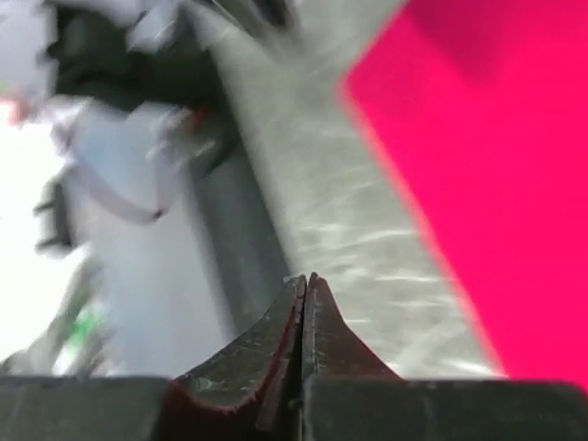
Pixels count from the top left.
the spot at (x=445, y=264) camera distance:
11.2 inches
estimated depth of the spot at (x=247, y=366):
3.3 inches
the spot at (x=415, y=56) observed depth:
10.9 inches
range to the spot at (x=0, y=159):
85.8 inches
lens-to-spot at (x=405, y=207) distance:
12.3 inches
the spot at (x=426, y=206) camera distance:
11.4 inches
